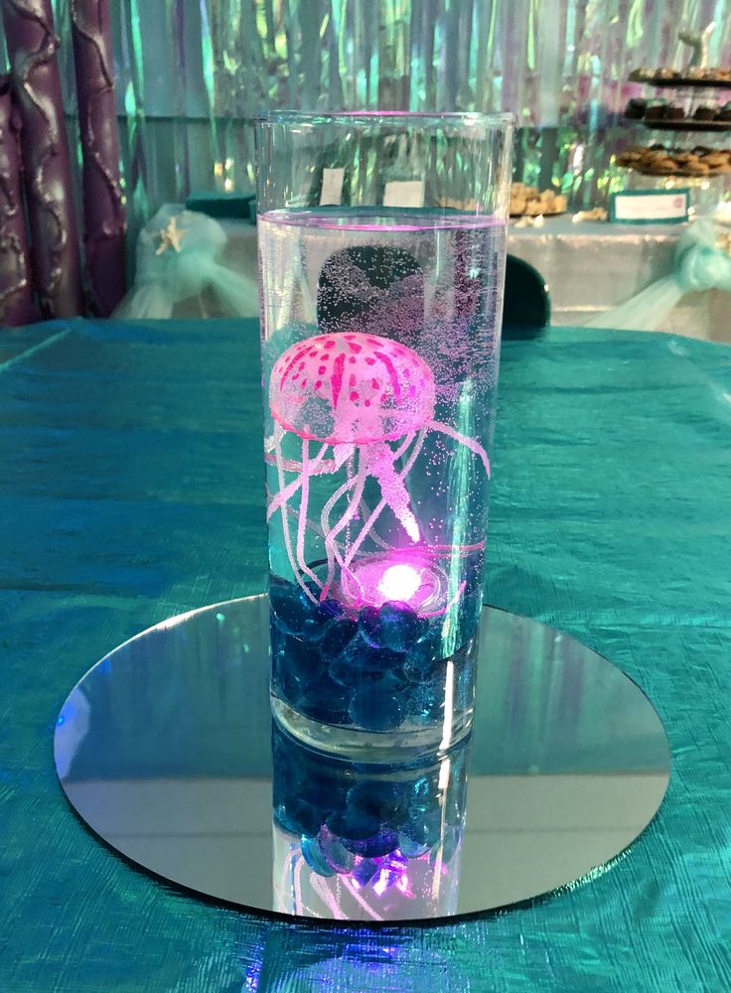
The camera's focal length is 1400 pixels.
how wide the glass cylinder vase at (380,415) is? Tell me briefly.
Probably around 8.8 centimetres.
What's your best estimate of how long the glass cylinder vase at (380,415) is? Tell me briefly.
About 25.2 centimetres, I think.
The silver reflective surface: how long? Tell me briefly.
Best guess, 24.3 centimetres.
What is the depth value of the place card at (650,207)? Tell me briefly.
234.2 centimetres or so.
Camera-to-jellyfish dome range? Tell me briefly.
The depth is 53.3 centimetres.
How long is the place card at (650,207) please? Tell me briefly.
Looks like 13.3 centimetres.
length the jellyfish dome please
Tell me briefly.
around 6.3 centimetres
